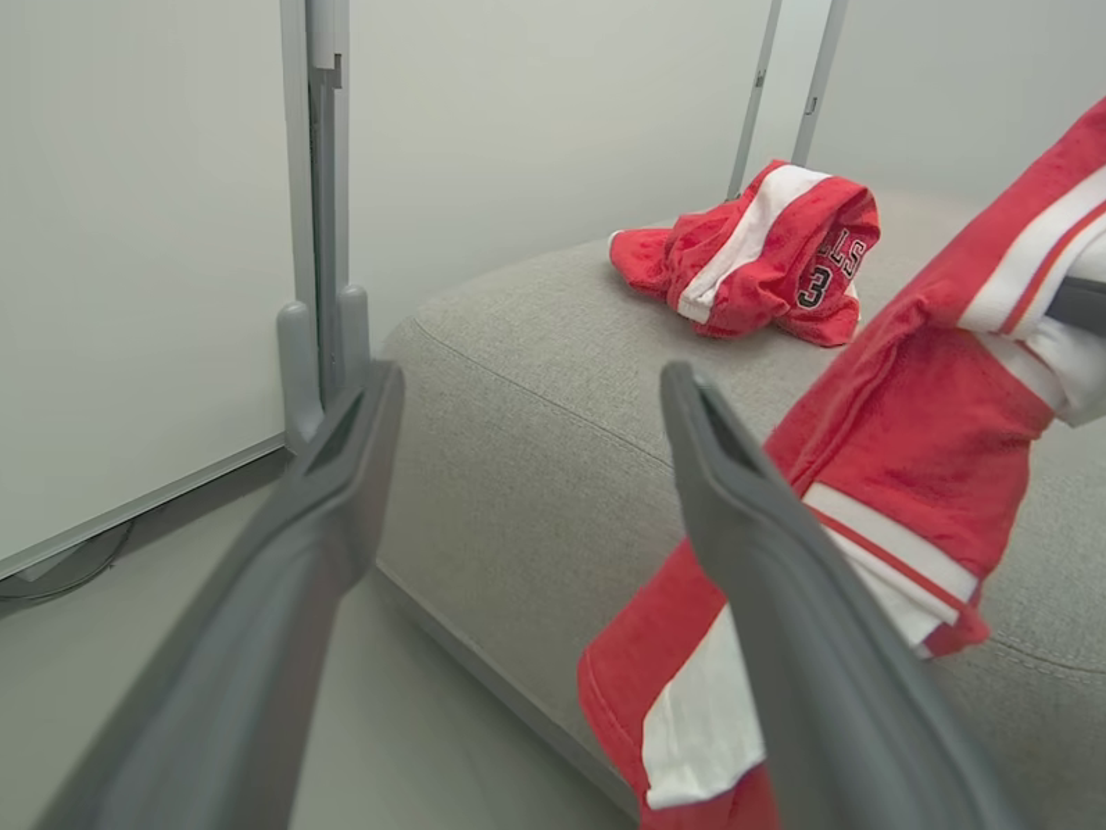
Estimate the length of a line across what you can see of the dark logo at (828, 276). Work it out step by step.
Physical size: about 5.5 cm
Opposite edges: (813, 307), (849, 235)
Apparent size = sqrt((849 - 813)^2 + (307 - 235)^2) = 80 px
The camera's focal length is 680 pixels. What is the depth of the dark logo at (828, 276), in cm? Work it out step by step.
Distance = focal length * physical size / apparent size = 680 * 5.5 / 80 = 46.8 cm
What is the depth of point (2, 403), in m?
0.553
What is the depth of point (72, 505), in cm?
63.1
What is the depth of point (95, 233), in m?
0.570
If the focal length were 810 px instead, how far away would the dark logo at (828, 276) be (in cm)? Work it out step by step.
Distance = focal length * physical size / apparent size = 810 * 5.5 / 80 = 55.7 cm
